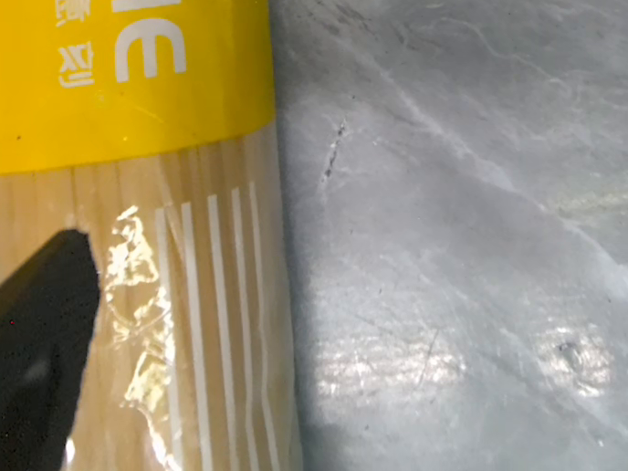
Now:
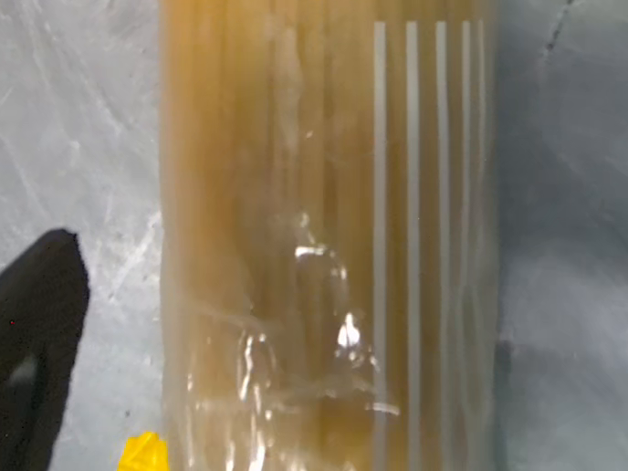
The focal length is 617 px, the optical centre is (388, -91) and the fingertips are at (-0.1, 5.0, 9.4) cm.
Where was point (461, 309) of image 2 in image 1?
[250, 421]
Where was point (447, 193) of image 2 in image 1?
[229, 331]
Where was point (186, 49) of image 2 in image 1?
[5, 245]
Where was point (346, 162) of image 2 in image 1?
[142, 327]
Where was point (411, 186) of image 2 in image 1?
[195, 335]
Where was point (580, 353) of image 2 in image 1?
[374, 419]
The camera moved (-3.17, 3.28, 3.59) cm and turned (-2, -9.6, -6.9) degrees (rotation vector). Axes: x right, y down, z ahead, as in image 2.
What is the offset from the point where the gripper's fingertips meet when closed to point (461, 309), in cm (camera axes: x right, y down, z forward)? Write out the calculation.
Match in image 1: (250, 421)
Lens distortion: small
Without the rotation = (250, 421) rotated by (2, 9.6, 6.9) degrees = (302, 358)
Shift in x = 302 - 461 = -159 px
Pixels from centre = 302 - 388 = -86 px
Depth = (focal length × move right - pixels from centre × move ahead) / shift = (617 × (-3.17) - (-86) × 3.59) / (-159) = (-1955.89 - (-308.74)) / (-159) = -1647.15 / (-159) = 10.4 cm
Right of the camera ≈ 1.2 cm
Down from the camera ≈ 6.3 cm
From the fingertips = (right, down, depth) - fingertips = (1.2, 6.3, 10.4) - (-0.1, 5.0, 9.4) = (1.3, 1.3, 1.0) cm
Between the fingers? maybe
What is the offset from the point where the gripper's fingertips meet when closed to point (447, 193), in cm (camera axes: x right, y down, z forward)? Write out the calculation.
Match in image 1: (229, 331)
Lens distortion: small
Without the rotation = (229, 331) rotated by (2, 9.6, 6.9) degrees = (293, 272)
Shift in x = 293 - 447 = -154 px
Pixels from centre = 293 - 388 = -95 px
Depth = (focal length × move right - pixels from centre × move ahead) / shift = (617 × (-3.17) - (-95) × 3.59) / (-154) = (-1955.89 - (-341.05)) / (-154) = -1614.84 / (-154) = 10.5 cm
Right of the camera ≈ 1.0 cm
Down from the camera ≈ 4.5 cm
From the fingertips = (right, down, depth) - fingertips = (1.0, 4.5, 10.5) - (-0.1, 5.0, 9.4) = (1.1, -0.5, 1.1) cm
Between the fingers? maybe
